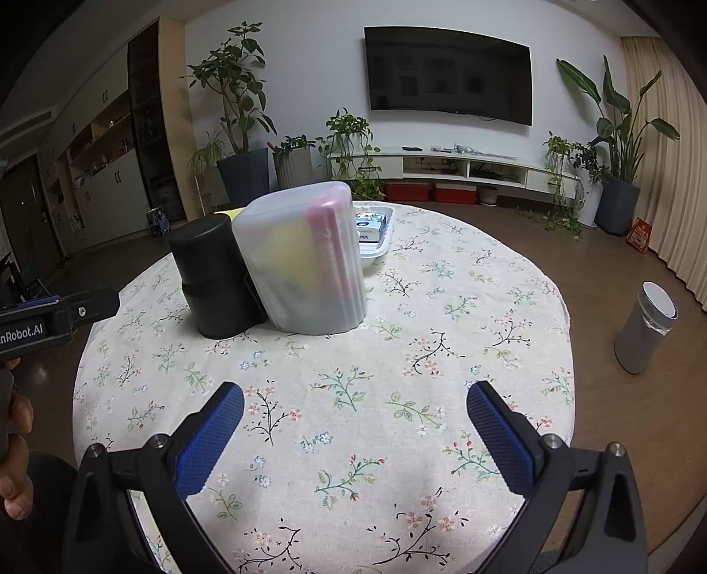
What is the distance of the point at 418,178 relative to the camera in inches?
71.04

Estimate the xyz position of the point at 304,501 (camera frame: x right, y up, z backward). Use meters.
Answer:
(-0.032, -0.125, -0.139)

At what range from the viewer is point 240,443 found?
0.565 ft

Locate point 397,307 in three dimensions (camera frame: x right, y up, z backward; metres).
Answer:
(0.046, -0.001, -0.284)

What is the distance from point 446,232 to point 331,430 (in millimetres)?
375

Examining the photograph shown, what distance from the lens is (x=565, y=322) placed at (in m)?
0.240

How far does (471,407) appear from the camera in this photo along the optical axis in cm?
10.3

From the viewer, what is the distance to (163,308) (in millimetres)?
318

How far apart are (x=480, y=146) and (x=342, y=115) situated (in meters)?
1.131

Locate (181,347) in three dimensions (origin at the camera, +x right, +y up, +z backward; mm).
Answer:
(-193, -45, -257)

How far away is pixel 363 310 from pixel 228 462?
187 millimetres

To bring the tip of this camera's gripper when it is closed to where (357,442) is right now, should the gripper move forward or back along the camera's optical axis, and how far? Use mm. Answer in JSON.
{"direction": "forward", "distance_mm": 44}

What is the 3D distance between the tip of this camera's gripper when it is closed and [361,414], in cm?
7.5

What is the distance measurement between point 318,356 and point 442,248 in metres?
0.257

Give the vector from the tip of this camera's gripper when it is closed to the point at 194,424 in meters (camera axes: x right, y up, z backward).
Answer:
(-0.054, -0.003, 0.057)

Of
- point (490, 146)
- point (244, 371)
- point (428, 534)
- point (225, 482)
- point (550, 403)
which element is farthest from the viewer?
point (490, 146)

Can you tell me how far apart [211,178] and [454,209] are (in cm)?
210.6

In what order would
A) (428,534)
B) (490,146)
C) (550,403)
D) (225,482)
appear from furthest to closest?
(490,146) → (550,403) → (225,482) → (428,534)

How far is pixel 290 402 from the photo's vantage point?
203mm

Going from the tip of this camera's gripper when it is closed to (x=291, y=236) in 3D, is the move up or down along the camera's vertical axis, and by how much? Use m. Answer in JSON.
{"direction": "up", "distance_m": 0.091}

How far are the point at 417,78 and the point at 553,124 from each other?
4.046 feet

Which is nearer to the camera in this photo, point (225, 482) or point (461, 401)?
point (225, 482)

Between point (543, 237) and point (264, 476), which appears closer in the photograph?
point (264, 476)

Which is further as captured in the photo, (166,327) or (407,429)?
(166,327)

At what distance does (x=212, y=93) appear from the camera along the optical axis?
1618mm

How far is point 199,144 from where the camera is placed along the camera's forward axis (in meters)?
1.923

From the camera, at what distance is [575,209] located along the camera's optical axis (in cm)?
161.7
